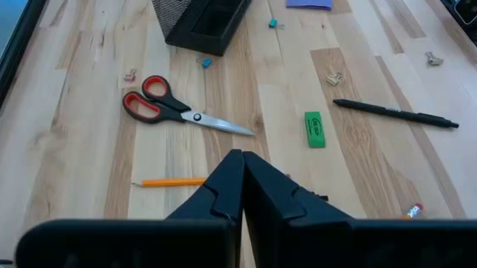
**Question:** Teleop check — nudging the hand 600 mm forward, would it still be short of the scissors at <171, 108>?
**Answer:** No

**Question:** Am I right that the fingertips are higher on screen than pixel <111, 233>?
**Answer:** Yes.

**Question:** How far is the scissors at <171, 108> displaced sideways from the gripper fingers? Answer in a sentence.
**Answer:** The lateral offset of the scissors at <171, 108> from the gripper fingertips is 7.8 cm to the left.

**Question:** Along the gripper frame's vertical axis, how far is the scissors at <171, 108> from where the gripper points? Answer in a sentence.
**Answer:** The TCP, moving up or down in the end effector's frame to center on the scissors at <171, 108>, needs to go 6.7 cm down.

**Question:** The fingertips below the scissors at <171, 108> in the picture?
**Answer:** Yes.

